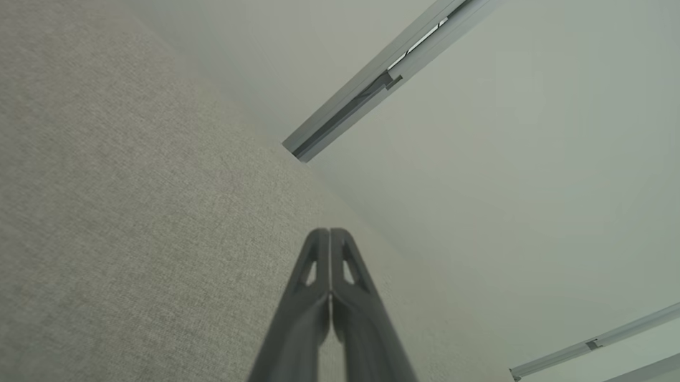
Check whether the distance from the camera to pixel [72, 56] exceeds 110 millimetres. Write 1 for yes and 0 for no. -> 1
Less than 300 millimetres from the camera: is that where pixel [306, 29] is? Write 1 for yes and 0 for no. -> 0
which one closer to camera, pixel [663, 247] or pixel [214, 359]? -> pixel [214, 359]
